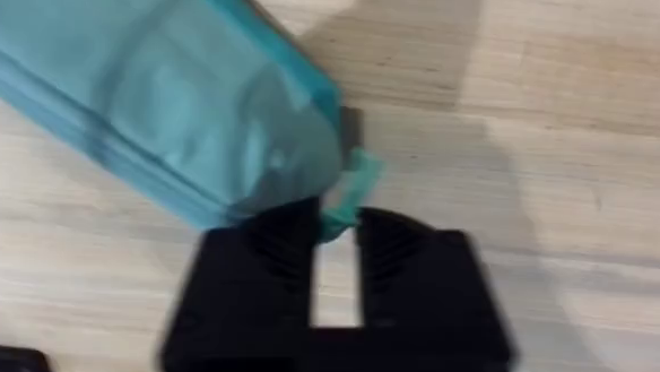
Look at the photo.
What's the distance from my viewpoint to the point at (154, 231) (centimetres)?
27.7
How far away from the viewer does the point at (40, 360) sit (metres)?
0.343
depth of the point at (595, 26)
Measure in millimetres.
201
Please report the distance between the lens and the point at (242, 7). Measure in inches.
8.4
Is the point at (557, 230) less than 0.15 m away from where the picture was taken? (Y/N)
N.
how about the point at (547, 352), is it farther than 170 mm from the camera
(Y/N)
Y.
